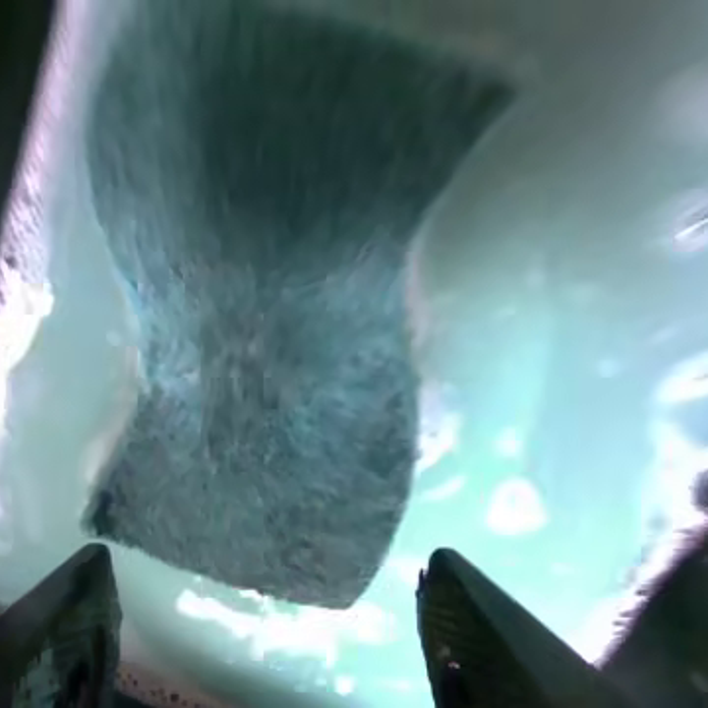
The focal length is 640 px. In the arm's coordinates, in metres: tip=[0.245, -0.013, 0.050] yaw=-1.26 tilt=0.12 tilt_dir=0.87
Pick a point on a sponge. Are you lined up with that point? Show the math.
Sponge: at (254, 374)
Spot straight below the gripper: (273, 456)
Gap right in the picture ≈ -0.004 m
Gap up in the picture ≈ 0.017 m
Picture right, in the arm's axes = (cos(yaw), sin(yaw)) = (cos(-1.26), sin(-1.26)) = (0.306, -0.952)
Picture up, in the arm's axes = (-sin(yaw), cos(yaw)) = (0.952, 0.306)
Move = gap right × picture right + gap up × picture up = -0.004 × (0.306, -0.952) + 0.017 × (0.952, 0.306) = (0.015, 0.009) m
New position = tip + move = (0.245, -0.013) + (0.015, 0.009) = (0.260, -0.004) m
Length of the move = √(0.015² + 0.009²) = 0.017 m
Lined up (within 0.02 m)? 0.017 < 0.02, so yes
